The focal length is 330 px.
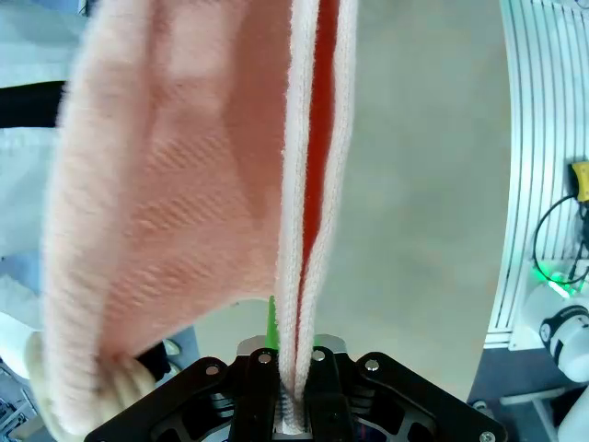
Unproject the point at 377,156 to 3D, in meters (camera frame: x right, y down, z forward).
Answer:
(0.132, -0.110, 0.505)

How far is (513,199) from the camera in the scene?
0.596m

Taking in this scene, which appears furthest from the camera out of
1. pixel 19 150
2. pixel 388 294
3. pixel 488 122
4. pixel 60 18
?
pixel 388 294

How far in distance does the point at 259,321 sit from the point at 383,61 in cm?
51.7

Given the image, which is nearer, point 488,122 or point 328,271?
point 488,122

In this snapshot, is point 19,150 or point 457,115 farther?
point 457,115

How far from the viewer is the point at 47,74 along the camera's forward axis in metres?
0.322

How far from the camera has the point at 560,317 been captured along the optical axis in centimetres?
50.2

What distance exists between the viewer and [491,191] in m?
0.478

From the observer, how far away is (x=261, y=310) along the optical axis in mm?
624

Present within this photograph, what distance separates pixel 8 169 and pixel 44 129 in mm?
73

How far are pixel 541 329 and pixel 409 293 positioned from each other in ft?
1.120

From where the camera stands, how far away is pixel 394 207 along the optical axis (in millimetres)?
521

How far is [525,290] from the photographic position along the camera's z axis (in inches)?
24.99

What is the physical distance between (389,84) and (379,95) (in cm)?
2.4

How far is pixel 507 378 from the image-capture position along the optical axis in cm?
153.3

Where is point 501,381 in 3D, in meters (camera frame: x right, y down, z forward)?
(1.220, 0.913, 1.545)

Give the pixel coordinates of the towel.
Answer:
(167, 212)
